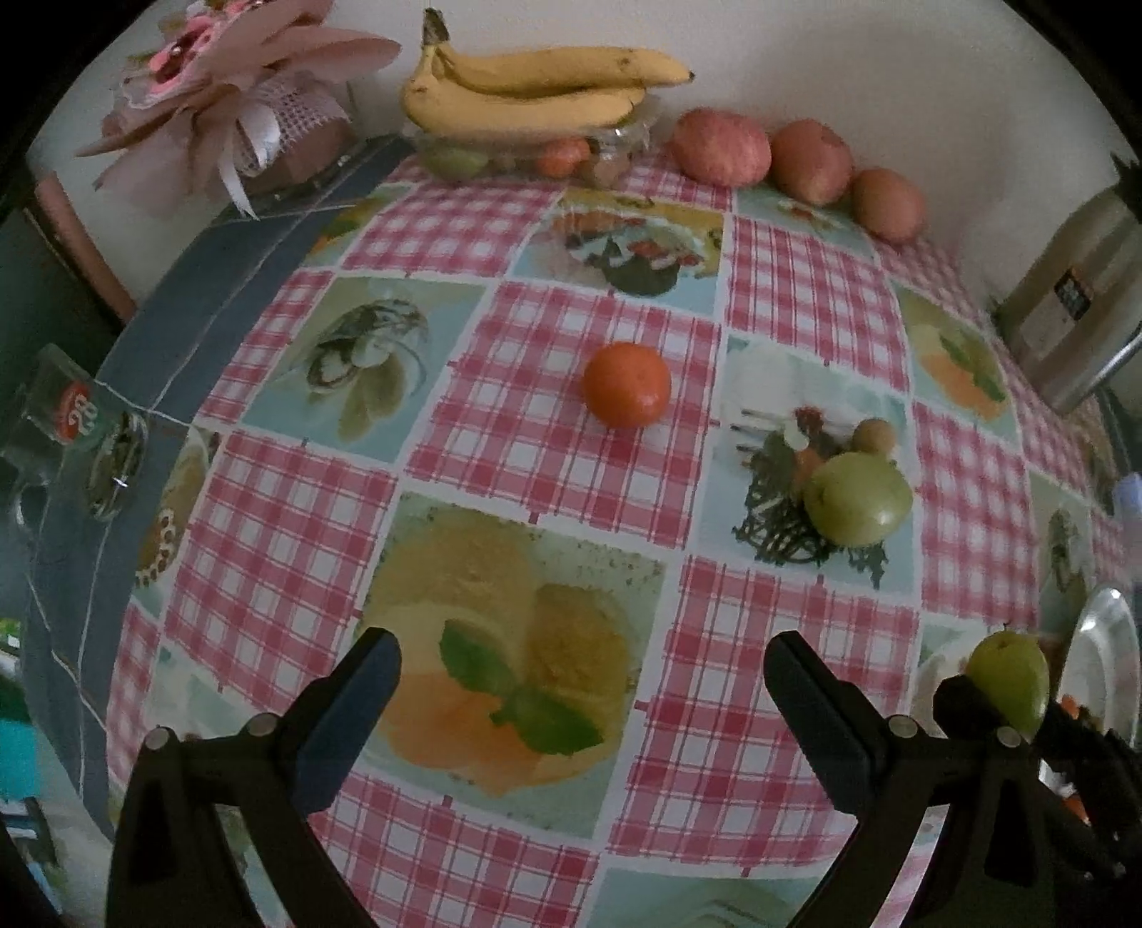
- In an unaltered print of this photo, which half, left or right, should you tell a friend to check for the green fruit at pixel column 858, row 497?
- right
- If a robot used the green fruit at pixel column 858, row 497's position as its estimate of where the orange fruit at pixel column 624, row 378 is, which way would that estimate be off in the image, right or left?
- right
